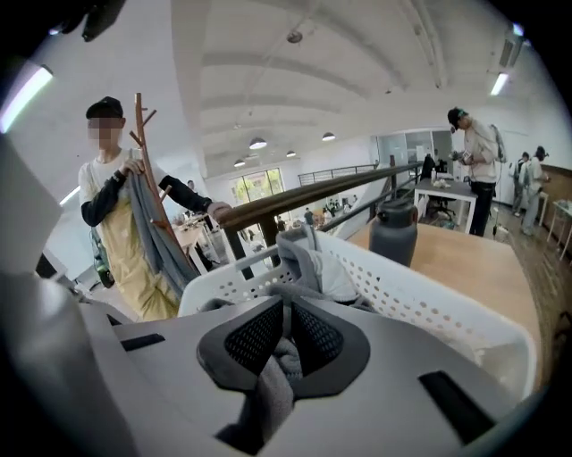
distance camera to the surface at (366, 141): 443.3 cm
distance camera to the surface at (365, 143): 451.3 cm
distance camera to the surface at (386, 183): 386.4 cm
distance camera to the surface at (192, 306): 16.0 cm
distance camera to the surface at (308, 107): 365.9 cm
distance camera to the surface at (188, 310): 15.0 cm
